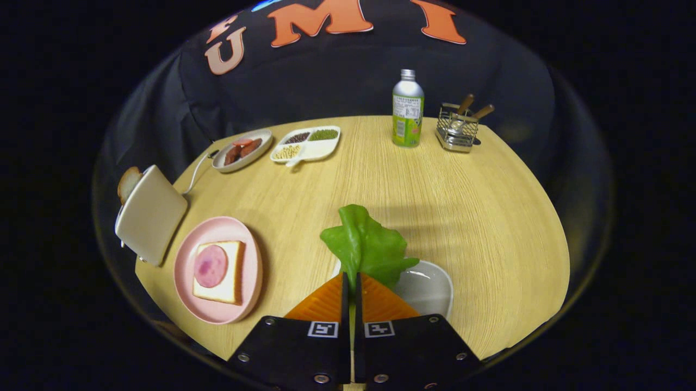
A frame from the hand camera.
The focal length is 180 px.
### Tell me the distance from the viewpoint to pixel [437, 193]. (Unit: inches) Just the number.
10.6

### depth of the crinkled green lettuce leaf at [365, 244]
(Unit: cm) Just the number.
15.0

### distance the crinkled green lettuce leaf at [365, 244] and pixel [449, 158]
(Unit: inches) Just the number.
11.9

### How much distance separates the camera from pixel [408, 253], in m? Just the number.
0.210

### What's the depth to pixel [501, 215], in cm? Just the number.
22.3

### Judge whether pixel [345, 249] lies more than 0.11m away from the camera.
Yes.

